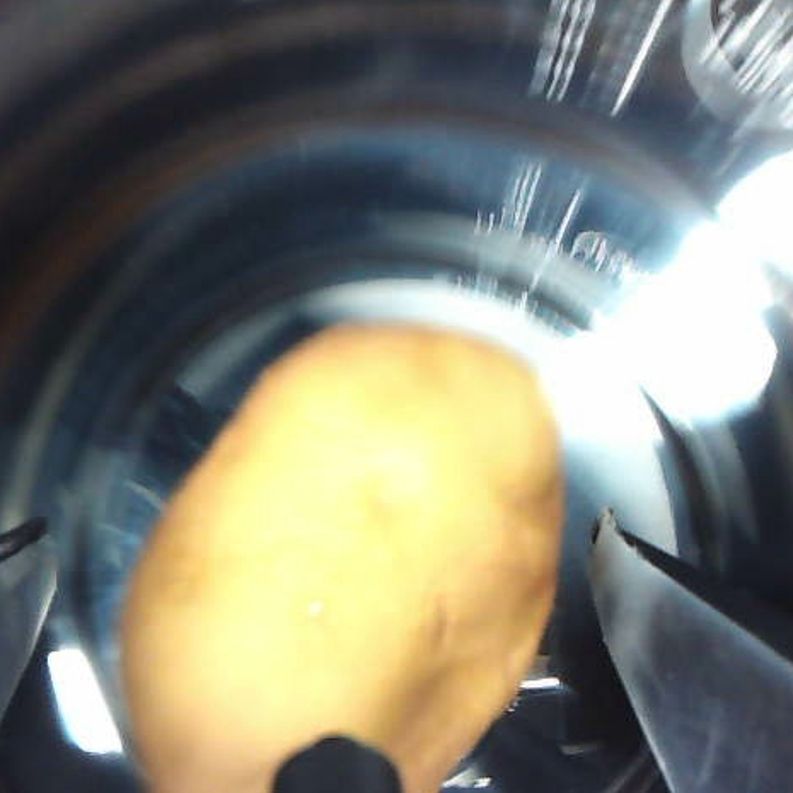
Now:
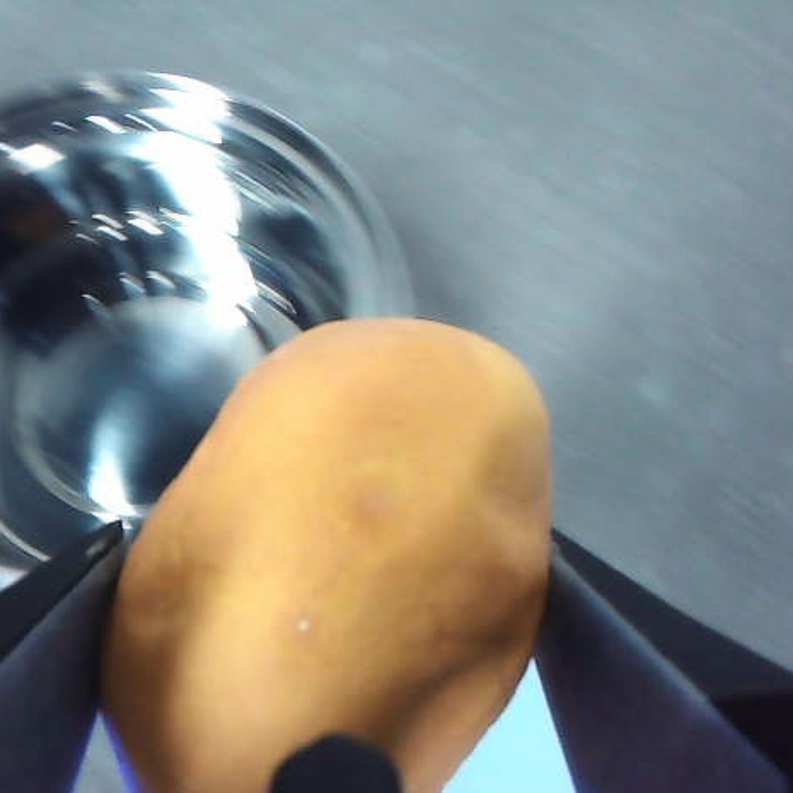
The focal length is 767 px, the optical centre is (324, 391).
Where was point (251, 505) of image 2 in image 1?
moved
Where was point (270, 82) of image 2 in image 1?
out of view
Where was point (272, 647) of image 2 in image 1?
moved
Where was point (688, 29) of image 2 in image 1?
out of view
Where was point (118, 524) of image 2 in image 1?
moved
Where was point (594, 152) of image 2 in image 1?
out of view
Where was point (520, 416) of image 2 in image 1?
moved
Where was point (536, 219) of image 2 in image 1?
out of view
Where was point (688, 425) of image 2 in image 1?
out of view
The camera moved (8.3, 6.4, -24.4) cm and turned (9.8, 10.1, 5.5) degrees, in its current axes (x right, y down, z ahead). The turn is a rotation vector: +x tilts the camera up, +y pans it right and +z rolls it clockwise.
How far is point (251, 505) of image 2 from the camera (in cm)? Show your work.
Match in image 1: it moved, so can't triangulate
Depth ≈ 10.3 cm
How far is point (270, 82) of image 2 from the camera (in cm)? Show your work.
Match in image 1: out of view, so can't triangulate
Depth ≈ 50.8 cm
